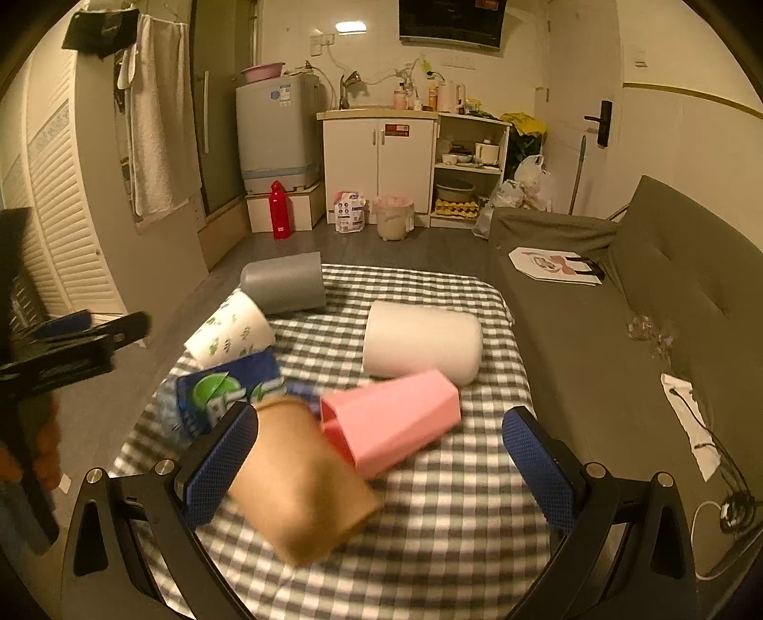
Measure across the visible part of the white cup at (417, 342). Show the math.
Real span ≈ 10.1 cm
Edge pixels: (364, 337), (482, 350)
Span in pixels = √((482 - 364)² + (350 - 337)²) = 119 px
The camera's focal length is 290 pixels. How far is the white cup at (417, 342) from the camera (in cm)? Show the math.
Distance = focal length × real span / span in pixels = 290 × 10.1 / 119 = 24.6 cm
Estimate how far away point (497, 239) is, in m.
1.008
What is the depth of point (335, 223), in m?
1.839
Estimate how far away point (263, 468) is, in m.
0.135
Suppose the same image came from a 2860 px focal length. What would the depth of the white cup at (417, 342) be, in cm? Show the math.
Distance = focal length × real span / span in pixels = 2860 × 10.1 / 119 = 242.7 cm
